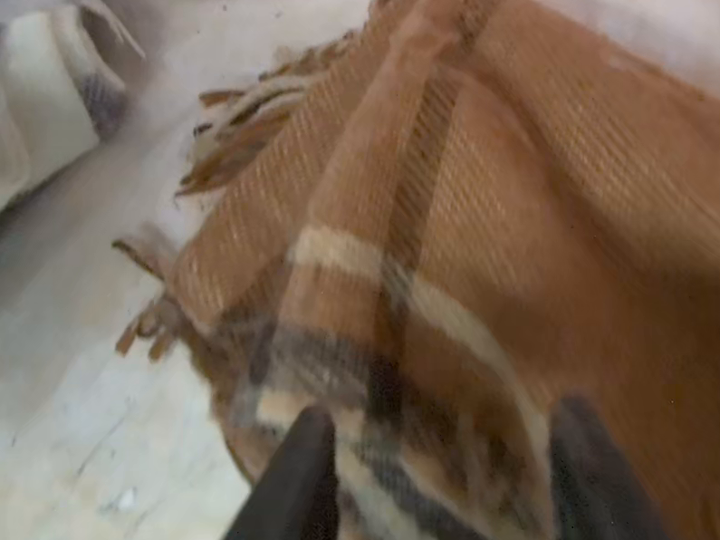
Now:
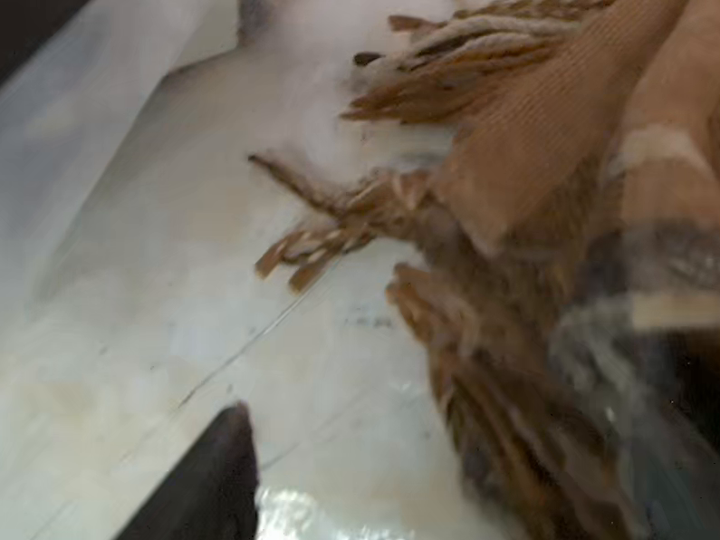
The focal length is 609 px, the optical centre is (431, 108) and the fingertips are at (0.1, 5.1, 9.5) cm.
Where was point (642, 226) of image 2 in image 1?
[288, 328]
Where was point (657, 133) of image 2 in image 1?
[318, 230]
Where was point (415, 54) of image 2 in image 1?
[229, 123]
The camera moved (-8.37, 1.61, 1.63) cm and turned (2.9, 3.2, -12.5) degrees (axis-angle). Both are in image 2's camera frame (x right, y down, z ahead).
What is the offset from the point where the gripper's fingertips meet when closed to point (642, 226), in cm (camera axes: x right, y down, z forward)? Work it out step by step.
Same point in image 1: (288, 328)
Lens distortion: small
Corrected for the turn = (288, 328) rotated by (-2.9, -3.2, 12.5) degrees = (199, 326)
Shift in x = 199 - 642 = -443 px
Pixels from centre = 199 - 431 = -232 px
Depth = (focal length × move right - pixels from centre × move ahead) / shift = (609 × (-8.37) - (-232) × 1.63) / (-443) = (-5097.33 - (-378.16)) / (-443) = -4719.17 / (-443) = 10.7 cm
Right of the camera ≈ 3.7 cm
Down from the camera ≈ 1.9 cm
From the fingertips = (right, down, depth) - fingertips = (3.7, 1.9, 10.7) - (0.1, 5.1, 9.5) = (3.6, -3.2, 1.2) cm
Between the fingers? no
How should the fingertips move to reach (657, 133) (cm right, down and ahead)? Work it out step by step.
Same point in image 1: (318, 230)
Lens distortion: small
Corrected for the turn = (318, 230) rotated by (-2.9, -3.2, 12.5) degrees = (253, 232)
Shift in x = 253 - 657 = -404 px
Pixels from centre = 253 - 431 = -178 px
Depth = (focal length × move right - pixels from centre × move ahead) / shift = (609 × (-8.37) - (-178) × 1.63) / (-404) = (-5097.33 - (-290.14)) / (-404) = -4807.19 / (-404) = 11.9 cm
Right of the camera = (x - centre x) × depth / focal length = (657 - 431) × 11.9 / 609 = 4.4 cm
Down from the camera = (y - centre y) × depth / focal length = (133 - 108) × 11.9 / 609 = 0.5 cm
From the fingertips = (right, down, depth) - fingertips = (4.4, 0.5, 11.9) - (0.1, 5.1, 9.5) = (4.3, -4.6, 2.4) cm
Between the fingers? no
